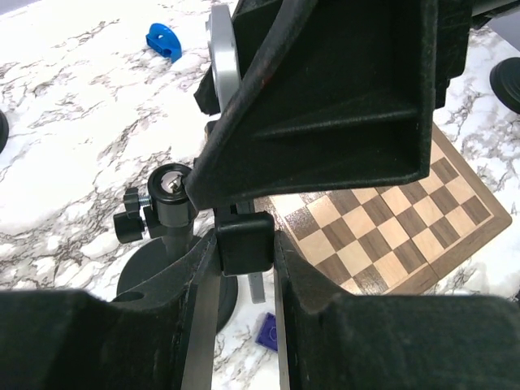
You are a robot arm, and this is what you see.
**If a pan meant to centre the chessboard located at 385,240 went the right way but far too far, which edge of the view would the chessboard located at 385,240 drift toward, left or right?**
left

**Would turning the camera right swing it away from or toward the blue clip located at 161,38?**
away from

